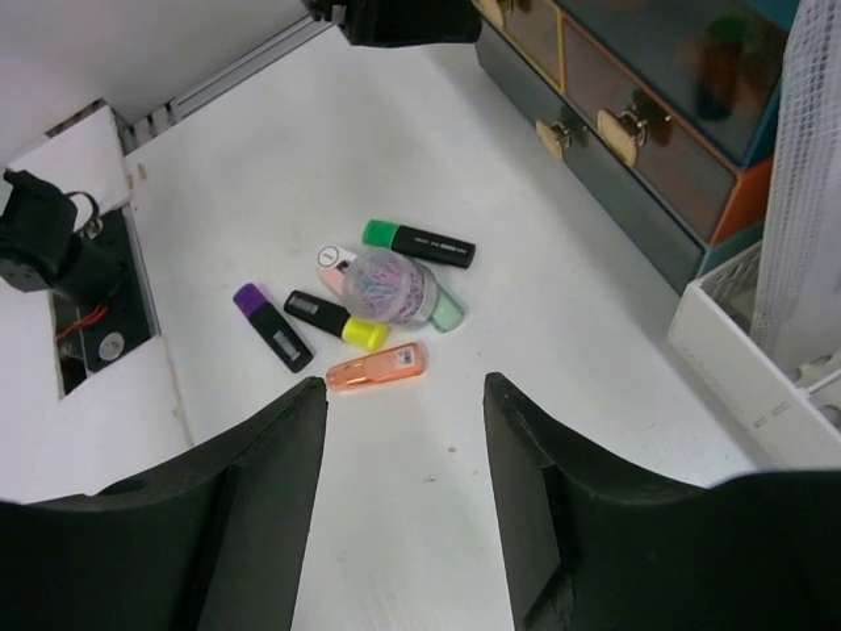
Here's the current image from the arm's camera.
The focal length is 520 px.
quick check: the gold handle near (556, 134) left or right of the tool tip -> Right.
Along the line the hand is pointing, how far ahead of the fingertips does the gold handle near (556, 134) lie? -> 0.30 meters.
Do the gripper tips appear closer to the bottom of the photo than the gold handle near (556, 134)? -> Yes.
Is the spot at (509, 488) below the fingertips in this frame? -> Yes.
